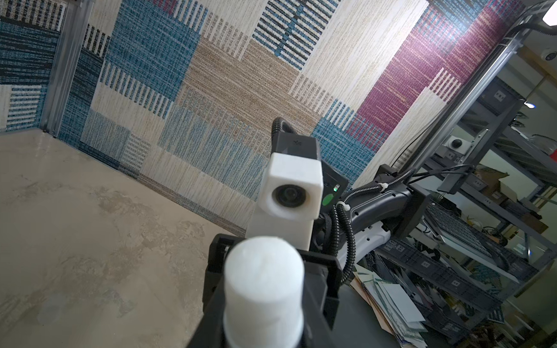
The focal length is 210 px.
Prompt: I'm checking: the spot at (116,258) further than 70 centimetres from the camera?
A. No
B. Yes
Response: A

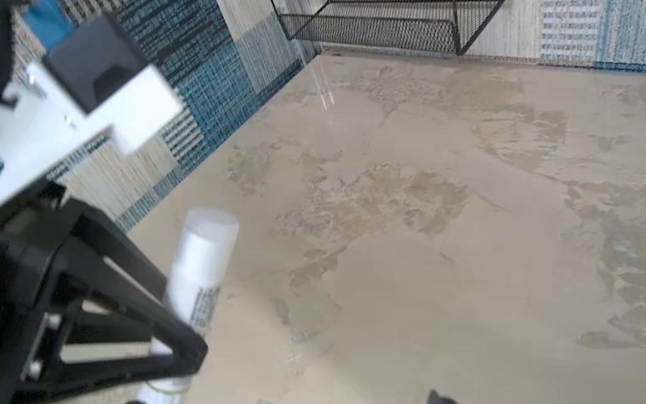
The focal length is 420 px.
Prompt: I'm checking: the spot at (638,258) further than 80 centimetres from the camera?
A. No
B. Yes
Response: A

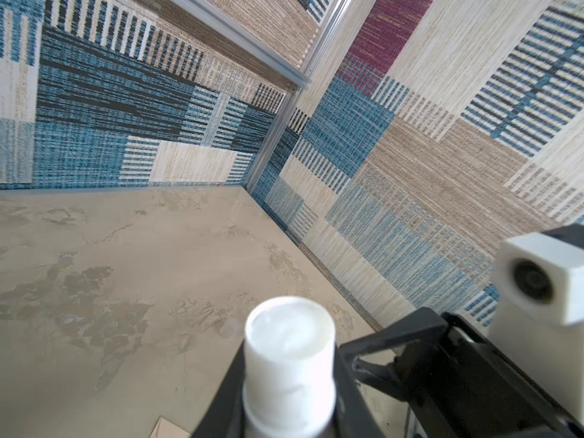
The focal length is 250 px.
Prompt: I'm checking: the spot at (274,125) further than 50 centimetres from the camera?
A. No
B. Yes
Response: B

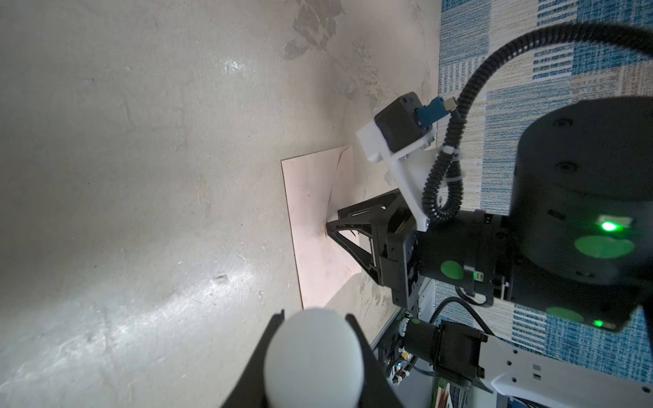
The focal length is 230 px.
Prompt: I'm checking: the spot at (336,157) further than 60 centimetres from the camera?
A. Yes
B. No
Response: B

